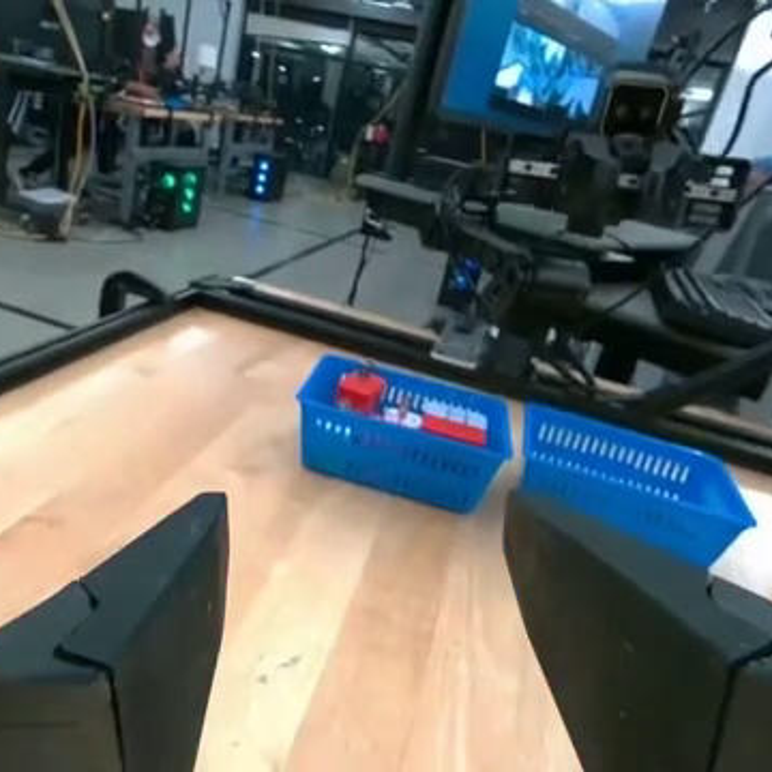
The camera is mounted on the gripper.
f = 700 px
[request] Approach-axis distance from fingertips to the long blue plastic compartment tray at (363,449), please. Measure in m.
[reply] About 0.349 m along the axis.
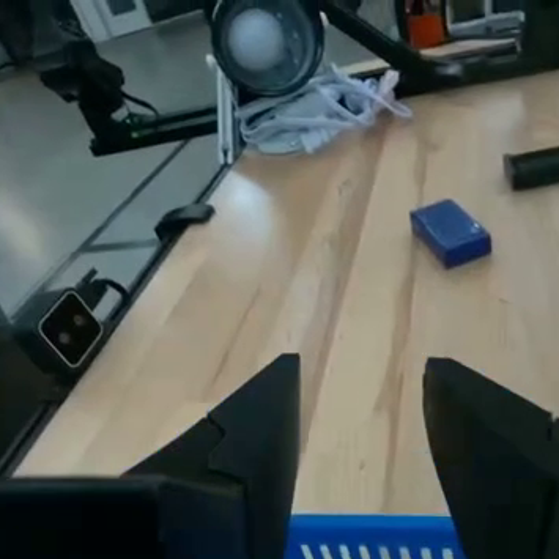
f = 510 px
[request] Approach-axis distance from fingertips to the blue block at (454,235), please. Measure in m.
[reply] About 0.243 m along the axis.
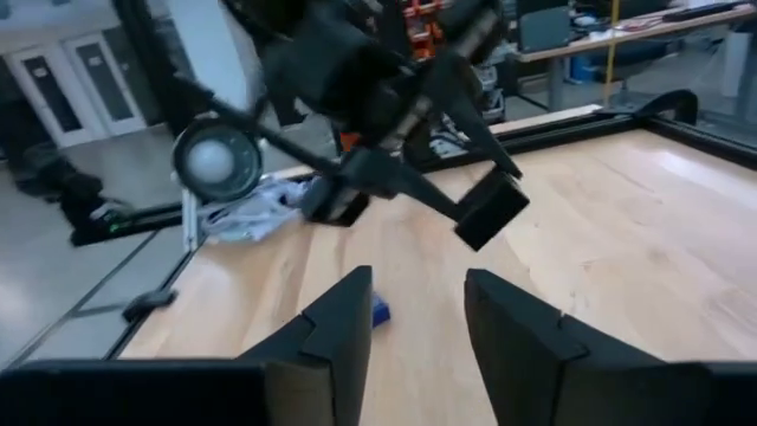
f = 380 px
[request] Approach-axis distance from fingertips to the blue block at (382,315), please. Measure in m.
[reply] About 0.197 m along the axis.
